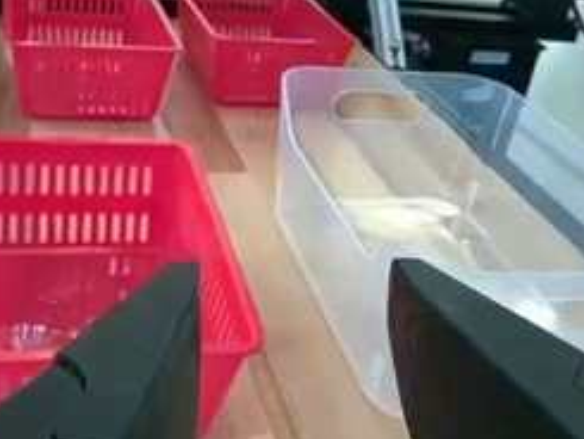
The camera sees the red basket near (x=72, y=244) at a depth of 38.4cm.
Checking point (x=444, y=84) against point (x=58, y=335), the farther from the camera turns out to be point (x=444, y=84).
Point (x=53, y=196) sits 37.2cm from the camera.
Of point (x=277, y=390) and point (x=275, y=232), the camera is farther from point (x=275, y=232).
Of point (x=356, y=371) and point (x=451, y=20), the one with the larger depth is point (x=451, y=20).
